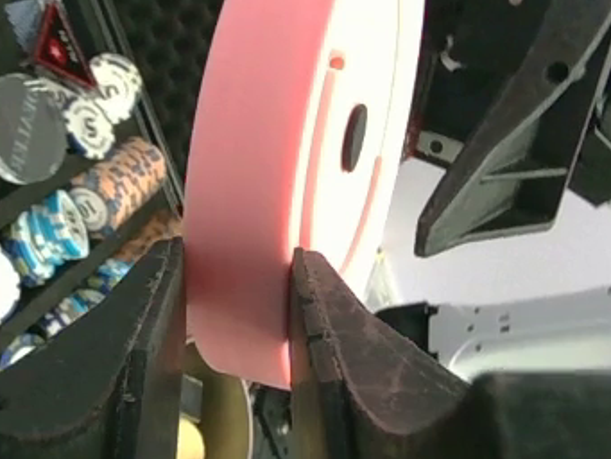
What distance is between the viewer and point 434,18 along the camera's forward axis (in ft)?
1.087

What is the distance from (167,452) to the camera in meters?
0.131

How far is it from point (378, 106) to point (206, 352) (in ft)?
0.262

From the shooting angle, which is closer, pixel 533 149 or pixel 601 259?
pixel 533 149

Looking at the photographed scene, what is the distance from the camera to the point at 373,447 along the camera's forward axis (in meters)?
0.058

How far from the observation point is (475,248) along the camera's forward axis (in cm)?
101.0

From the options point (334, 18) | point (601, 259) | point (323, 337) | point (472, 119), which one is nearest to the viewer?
point (323, 337)

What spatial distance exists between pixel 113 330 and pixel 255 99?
52mm

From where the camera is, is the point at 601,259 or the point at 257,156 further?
the point at 601,259

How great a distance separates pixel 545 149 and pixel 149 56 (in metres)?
0.303

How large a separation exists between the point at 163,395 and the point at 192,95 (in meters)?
0.439

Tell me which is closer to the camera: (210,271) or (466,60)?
(210,271)

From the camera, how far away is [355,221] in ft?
0.690

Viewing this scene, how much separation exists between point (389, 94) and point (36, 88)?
0.259 m

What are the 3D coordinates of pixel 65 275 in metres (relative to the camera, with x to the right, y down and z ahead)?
(-0.130, 0.025, 0.415)

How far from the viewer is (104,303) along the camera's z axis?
106 millimetres

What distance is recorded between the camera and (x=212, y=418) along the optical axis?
52.5 cm

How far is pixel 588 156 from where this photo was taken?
40.5 centimetres

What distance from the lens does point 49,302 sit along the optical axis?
400 mm

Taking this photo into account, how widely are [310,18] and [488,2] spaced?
199mm

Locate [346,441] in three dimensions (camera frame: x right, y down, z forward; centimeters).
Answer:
(0.4, 1.9, 7.3)

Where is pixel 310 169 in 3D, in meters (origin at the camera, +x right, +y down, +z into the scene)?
(0.001, -0.011, 0.145)

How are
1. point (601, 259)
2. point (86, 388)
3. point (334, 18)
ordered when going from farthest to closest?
point (601, 259) → point (334, 18) → point (86, 388)
